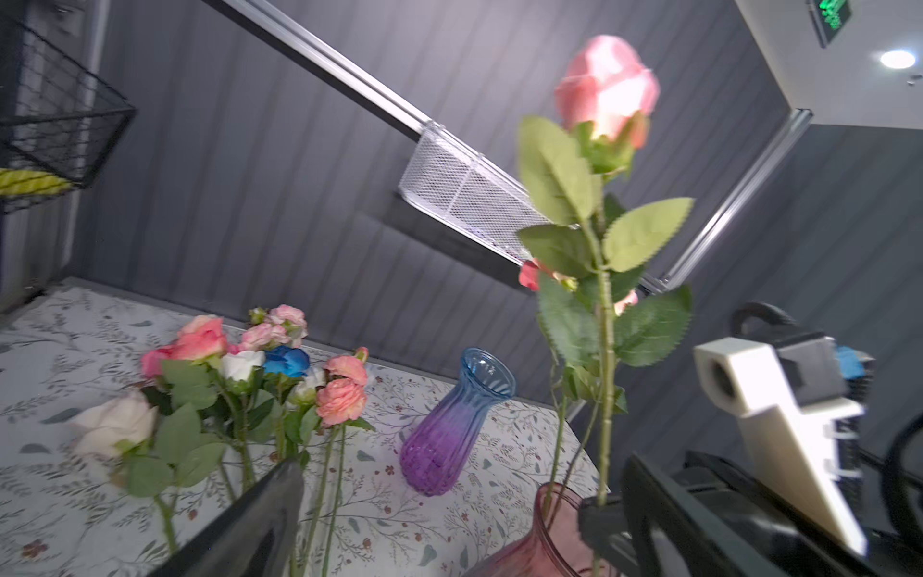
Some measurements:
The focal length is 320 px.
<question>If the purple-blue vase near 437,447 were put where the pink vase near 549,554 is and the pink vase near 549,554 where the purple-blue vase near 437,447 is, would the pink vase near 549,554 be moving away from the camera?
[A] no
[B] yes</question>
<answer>B</answer>
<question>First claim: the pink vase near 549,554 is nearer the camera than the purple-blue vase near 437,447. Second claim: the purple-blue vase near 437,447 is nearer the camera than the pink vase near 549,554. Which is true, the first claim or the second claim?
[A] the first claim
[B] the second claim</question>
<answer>A</answer>
